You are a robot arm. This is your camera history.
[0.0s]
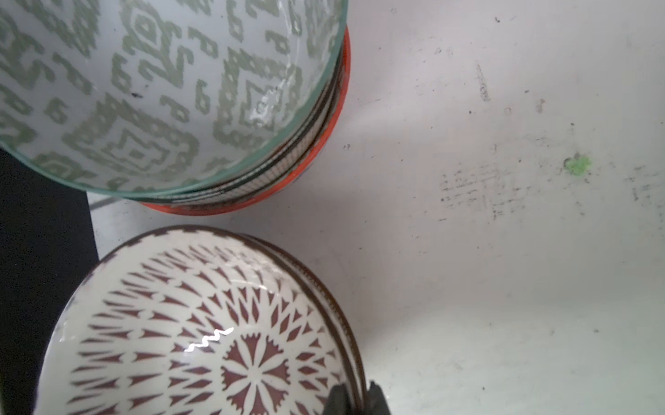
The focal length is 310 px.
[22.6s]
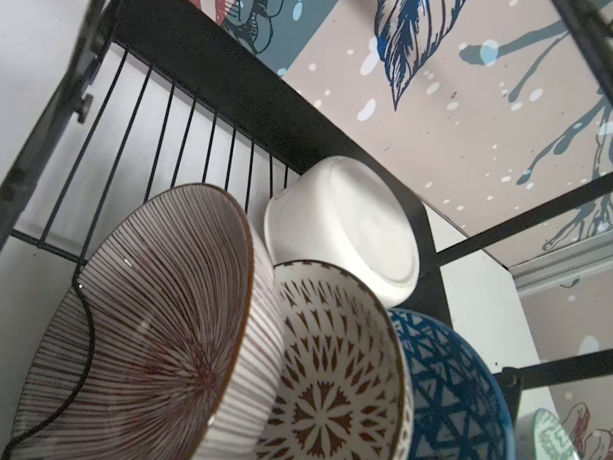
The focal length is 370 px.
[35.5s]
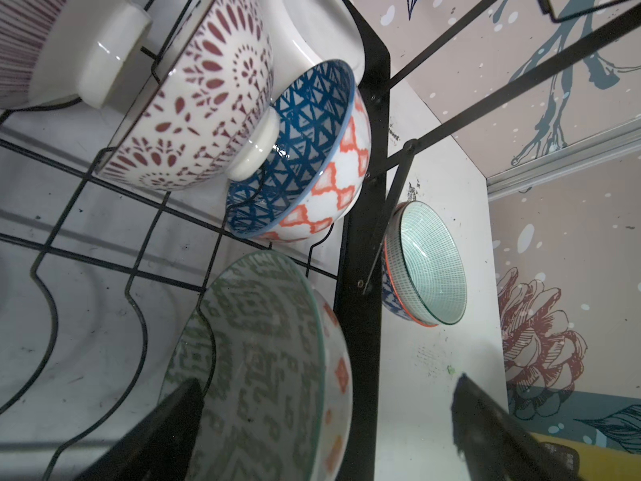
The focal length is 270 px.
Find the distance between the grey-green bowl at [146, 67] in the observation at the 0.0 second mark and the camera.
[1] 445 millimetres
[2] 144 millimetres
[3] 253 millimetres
2

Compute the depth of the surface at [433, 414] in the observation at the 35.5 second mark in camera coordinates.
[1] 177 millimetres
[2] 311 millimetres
2

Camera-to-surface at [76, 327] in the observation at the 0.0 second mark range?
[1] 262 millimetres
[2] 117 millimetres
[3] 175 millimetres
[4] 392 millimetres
2

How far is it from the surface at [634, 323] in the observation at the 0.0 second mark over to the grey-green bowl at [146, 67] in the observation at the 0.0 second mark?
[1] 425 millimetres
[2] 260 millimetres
2

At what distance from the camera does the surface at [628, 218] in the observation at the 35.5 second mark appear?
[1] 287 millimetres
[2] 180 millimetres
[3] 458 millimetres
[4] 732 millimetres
3

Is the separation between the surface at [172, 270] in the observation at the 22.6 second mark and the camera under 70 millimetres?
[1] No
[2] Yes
1

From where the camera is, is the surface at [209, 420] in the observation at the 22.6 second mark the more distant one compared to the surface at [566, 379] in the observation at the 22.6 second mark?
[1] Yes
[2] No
2

